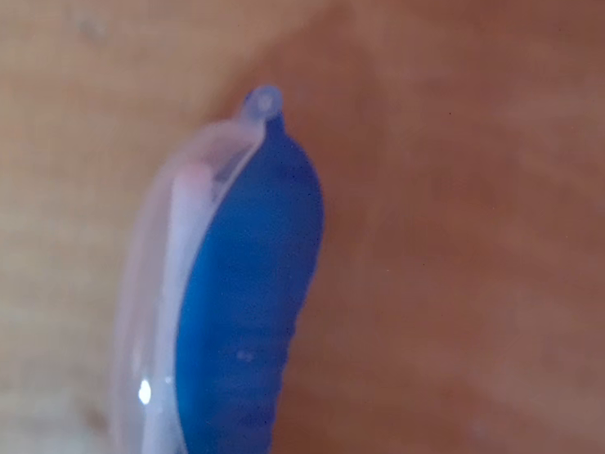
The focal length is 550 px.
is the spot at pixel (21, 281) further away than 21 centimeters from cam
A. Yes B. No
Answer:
B
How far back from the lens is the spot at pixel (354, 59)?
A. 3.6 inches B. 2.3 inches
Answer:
A
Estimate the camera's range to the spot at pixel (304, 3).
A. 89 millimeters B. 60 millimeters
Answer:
A
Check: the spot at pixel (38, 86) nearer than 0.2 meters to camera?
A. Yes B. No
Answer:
A
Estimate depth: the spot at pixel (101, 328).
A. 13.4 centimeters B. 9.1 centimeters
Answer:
B
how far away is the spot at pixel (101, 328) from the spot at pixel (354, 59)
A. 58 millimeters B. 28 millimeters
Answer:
A
